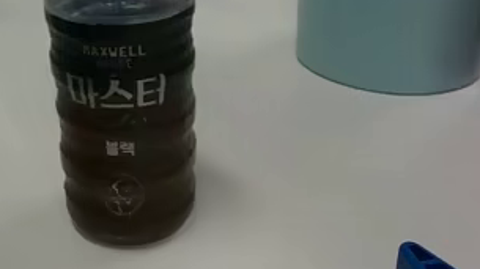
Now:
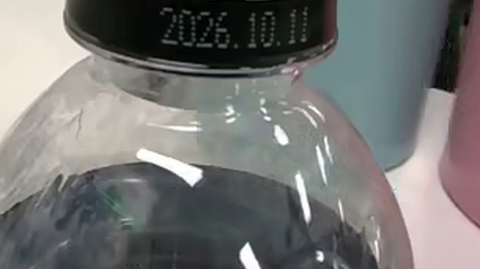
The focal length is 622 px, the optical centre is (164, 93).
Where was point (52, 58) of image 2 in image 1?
hidden
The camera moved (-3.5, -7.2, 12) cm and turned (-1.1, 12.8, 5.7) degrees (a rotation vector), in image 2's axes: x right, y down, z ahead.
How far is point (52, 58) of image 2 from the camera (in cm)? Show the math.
Match in image 1: hidden, so can't triangulate
Depth by eye ≈ 51.7 cm
